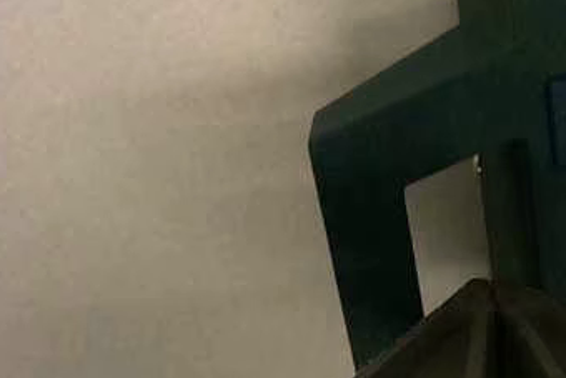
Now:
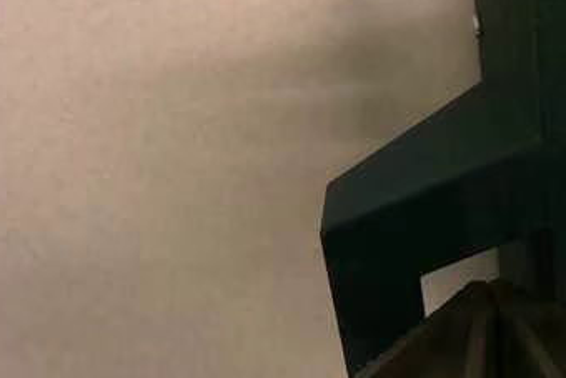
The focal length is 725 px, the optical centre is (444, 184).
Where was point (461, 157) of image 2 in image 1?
[441, 65]
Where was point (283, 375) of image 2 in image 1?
[278, 344]
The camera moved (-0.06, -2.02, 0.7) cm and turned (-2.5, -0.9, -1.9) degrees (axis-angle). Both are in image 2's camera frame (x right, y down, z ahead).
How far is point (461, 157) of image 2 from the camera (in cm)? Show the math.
In image 1: (441, 65)
Lens distortion: small
With the camera's turn undone = (441, 65) rotated by (2.5, 0.9, 1.9) degrees = (457, 32)
Shift in y = 32 - 157 = -125 px
Pixels from centre = 32 - 184 = -152 px
Depth = (focal length × move down - pixels from centre × move ahead) / shift = (725 × (-2.02) - (-152) × 0.7) / (-125) = (-1464.5 - (-106.4)) / (-125) = -1358.1 / (-125) = 10.9 cm
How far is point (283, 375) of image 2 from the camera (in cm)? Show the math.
In image 1: (278, 344)
Lens distortion: small
With the camera's turn undone = (278, 344) rotated by (2.5, 0.9, 1.9) degrees = (287, 305)
Shift in y = 305 - 375 = -70 px
Pixels from centre = 305 - 184 = 121 px
Depth = (focal length × move down - pixels from centre × move ahead) / shift = (725 × (-2.02) - 121 × 0.7) / (-70) = (-1464.5 - 84.7) / (-70) = -1549.2 / (-70) = 22.1 cm
